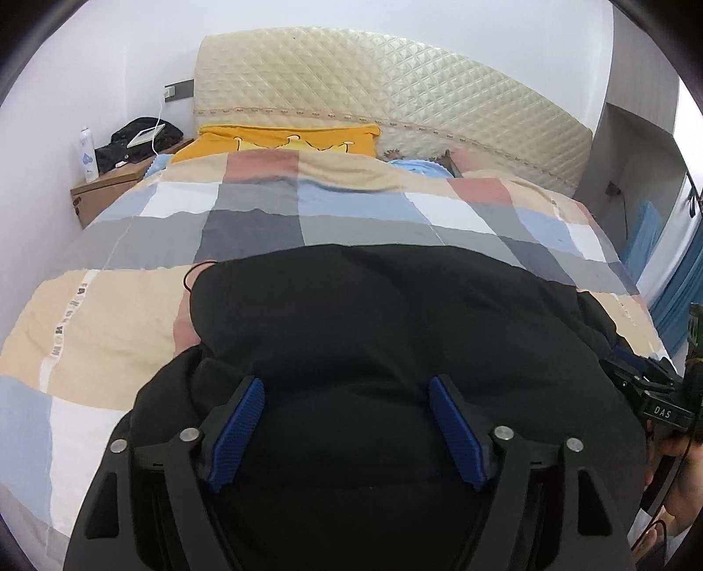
Query: Pixel (183, 146) and the cream quilted headboard at pixel (374, 88): which one is nearer to the camera?
Result: Looking at pixel (183, 146) and the cream quilted headboard at pixel (374, 88), what sits nearer the lens is the cream quilted headboard at pixel (374, 88).
Query: I'd like to know how much farther the yellow pillow at pixel (280, 141) is than pixel (190, 451) from where the camera is.
Result: Relative to the camera, the yellow pillow at pixel (280, 141) is deeper than pixel (190, 451) by 58.6 cm.
Query: Find the depth of the big padded coat at pixel (374, 334).
Result: In this image, the depth of the big padded coat at pixel (374, 334) is roughly 13.3 cm.
